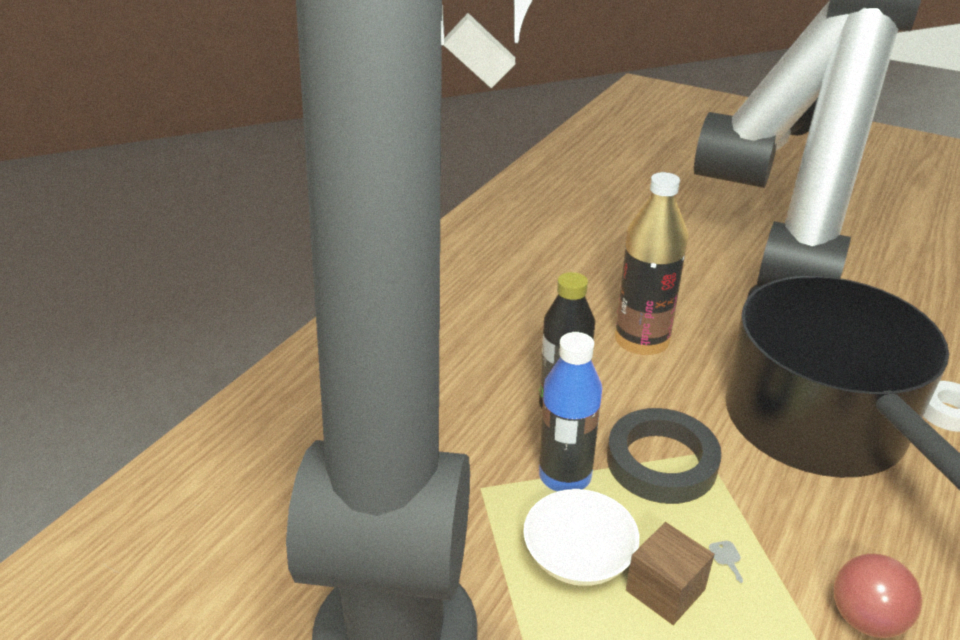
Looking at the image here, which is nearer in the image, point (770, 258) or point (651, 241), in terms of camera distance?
point (651, 241)

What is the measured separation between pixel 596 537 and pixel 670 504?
0.089 meters

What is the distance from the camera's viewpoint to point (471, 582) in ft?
2.453

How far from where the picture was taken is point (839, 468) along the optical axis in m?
0.842

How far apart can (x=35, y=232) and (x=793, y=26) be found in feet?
12.668

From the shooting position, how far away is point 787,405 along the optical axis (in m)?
0.825

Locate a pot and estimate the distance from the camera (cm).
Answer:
(841, 354), 98.0 cm

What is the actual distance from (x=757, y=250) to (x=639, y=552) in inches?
24.77

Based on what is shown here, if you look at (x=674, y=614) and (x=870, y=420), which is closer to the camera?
(x=674, y=614)

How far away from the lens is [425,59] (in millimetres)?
441

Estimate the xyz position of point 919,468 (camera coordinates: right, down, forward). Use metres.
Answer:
(0.450, 0.152, 0.860)

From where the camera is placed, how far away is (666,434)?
89.3 centimetres

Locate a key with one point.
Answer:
(727, 557)

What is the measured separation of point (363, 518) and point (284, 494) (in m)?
0.308

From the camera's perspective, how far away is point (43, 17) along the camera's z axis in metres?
3.247

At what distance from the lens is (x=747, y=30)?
446.7 centimetres

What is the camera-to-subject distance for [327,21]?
422 mm

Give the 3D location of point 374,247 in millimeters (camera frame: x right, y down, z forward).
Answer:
(-59, -41, 470)

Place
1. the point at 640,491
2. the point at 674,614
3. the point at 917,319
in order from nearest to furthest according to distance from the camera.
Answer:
the point at 674,614 < the point at 640,491 < the point at 917,319
